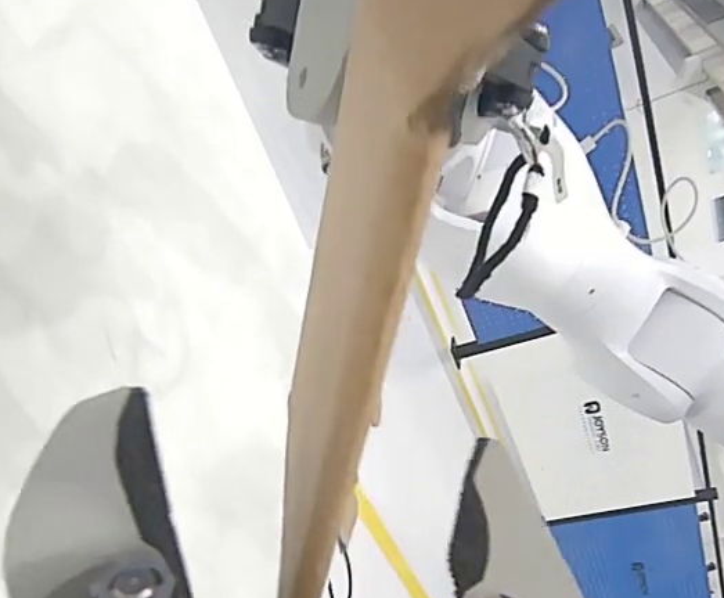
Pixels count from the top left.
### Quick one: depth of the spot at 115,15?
approximately 0.50 m

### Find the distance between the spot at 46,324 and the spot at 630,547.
approximately 3.97 m

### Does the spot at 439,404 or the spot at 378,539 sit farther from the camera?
the spot at 439,404

